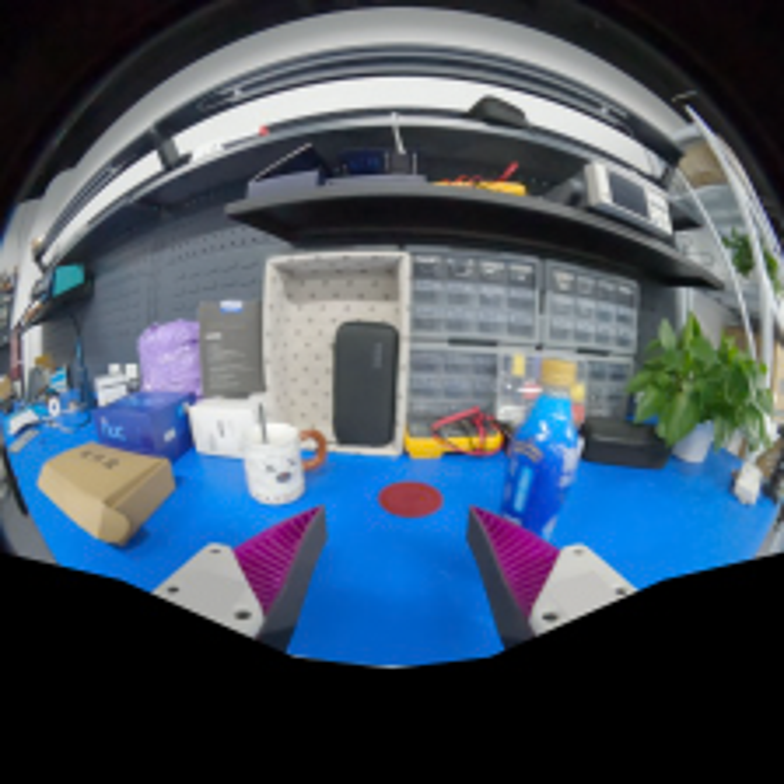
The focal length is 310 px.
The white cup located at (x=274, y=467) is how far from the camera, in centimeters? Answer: 35.5 cm
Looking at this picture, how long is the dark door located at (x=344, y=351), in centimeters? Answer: 20.8 cm
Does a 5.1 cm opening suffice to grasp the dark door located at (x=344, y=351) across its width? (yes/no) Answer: no
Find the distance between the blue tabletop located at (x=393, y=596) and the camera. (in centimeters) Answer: 23.9 cm
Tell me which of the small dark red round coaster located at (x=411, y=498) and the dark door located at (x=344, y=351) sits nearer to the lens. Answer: the small dark red round coaster
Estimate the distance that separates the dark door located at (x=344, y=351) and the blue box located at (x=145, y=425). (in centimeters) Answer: 37.7 cm
